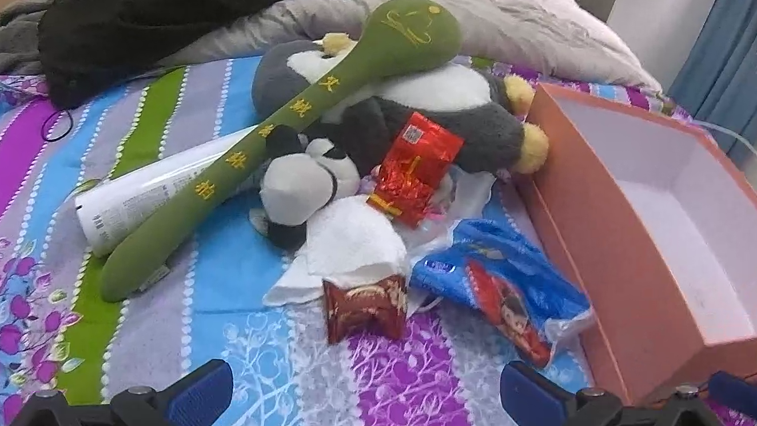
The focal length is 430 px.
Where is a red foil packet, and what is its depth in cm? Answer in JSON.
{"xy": [412, 166], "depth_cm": 39.3}
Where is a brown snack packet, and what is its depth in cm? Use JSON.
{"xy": [363, 303], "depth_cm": 31.4}
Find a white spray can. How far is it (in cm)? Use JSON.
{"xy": [152, 192], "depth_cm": 32.8}
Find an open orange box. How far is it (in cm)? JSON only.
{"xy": [614, 250], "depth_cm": 30.7}
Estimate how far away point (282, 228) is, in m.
0.348
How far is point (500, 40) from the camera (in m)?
0.627
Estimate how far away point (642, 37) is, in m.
1.599
